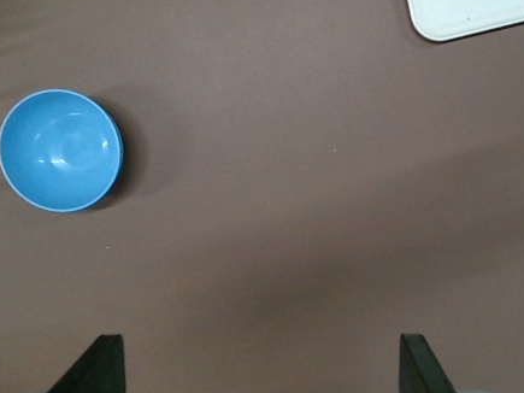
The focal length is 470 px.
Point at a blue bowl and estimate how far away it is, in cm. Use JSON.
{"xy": [60, 147], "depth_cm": 54.7}
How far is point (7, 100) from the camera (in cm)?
55.3
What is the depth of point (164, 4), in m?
0.541
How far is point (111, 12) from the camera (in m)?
0.542
